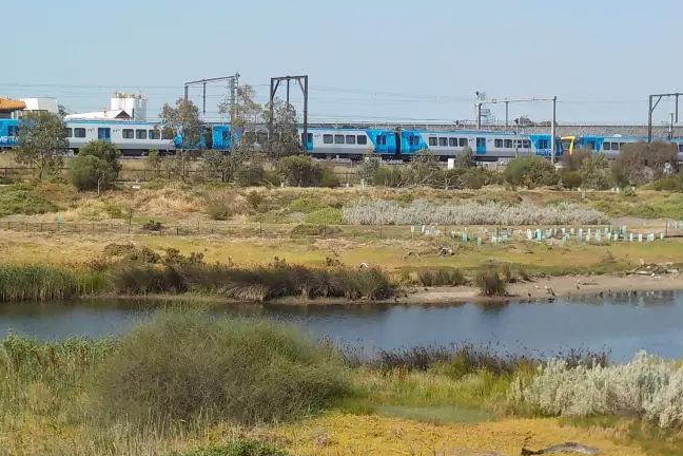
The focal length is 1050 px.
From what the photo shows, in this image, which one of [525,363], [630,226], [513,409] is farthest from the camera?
[630,226]

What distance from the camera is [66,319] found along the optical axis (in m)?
24.4

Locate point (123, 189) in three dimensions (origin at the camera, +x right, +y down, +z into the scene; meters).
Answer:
(-10.25, -1.81, 49.18)

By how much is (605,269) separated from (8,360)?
22.4 meters

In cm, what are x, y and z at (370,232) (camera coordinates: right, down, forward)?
(107, 18, 3897)

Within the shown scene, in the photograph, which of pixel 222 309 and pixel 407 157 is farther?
pixel 407 157

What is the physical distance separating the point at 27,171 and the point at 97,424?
46721 mm

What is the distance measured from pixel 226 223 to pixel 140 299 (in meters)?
14.2

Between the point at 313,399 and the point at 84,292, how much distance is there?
1581cm

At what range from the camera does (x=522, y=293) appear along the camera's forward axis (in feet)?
97.8

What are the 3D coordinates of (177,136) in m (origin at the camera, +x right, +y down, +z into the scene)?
(-9.95, -5.54, 63.53)

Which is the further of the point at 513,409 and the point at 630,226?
the point at 630,226

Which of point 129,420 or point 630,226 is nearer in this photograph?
point 129,420

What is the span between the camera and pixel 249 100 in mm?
64249

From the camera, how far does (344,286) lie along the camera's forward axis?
28590 mm

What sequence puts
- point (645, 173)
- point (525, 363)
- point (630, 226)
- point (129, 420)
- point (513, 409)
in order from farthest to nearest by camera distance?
point (645, 173) > point (630, 226) > point (525, 363) > point (513, 409) > point (129, 420)

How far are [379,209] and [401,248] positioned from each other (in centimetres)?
921

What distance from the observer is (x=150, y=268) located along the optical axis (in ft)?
94.1

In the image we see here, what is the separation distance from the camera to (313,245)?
116 ft

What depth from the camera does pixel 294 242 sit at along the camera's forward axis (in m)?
36.2

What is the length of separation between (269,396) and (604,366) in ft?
20.4

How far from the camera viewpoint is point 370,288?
28.4m

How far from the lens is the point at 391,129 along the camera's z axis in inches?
2979
